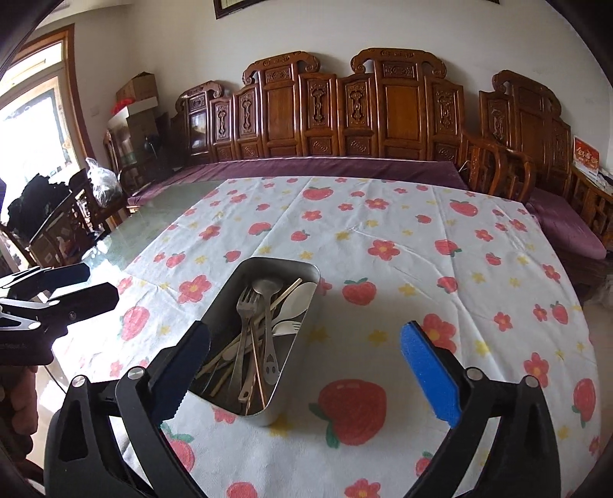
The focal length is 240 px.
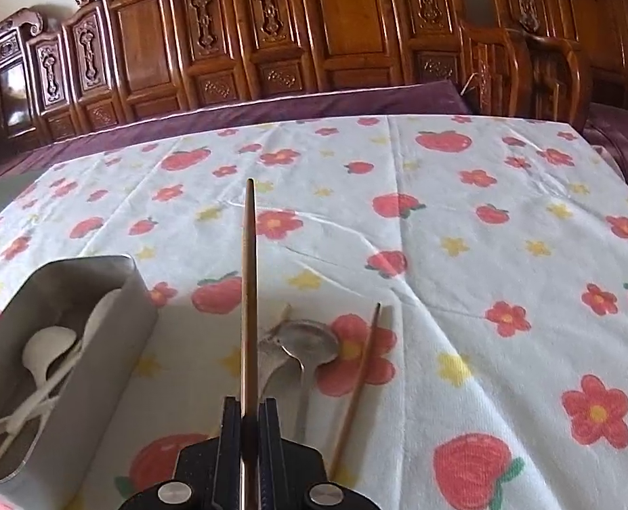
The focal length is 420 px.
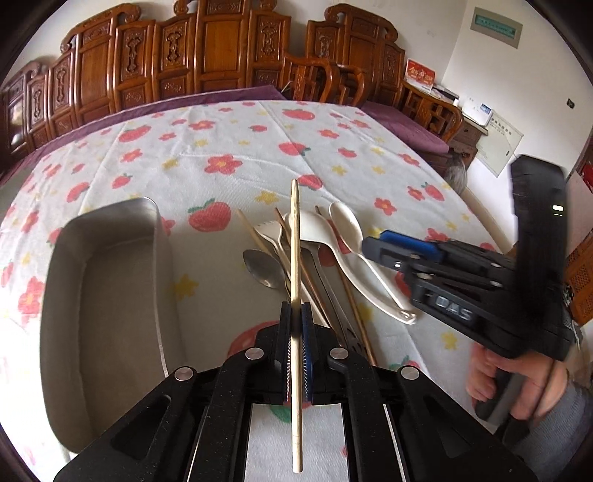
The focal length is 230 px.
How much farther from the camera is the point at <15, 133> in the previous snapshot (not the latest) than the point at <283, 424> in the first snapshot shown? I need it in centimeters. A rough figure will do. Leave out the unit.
126
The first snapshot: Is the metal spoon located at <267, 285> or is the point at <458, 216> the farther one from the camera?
point at <458, 216>
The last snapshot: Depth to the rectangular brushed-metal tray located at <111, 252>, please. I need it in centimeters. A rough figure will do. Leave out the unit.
19
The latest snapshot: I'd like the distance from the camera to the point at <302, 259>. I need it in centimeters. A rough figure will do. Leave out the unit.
22
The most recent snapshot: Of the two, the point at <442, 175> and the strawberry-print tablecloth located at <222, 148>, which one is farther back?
point at <442, 175>
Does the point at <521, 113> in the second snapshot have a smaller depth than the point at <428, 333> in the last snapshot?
no
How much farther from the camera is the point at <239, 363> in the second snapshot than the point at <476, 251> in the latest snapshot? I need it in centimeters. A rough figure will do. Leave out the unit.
12
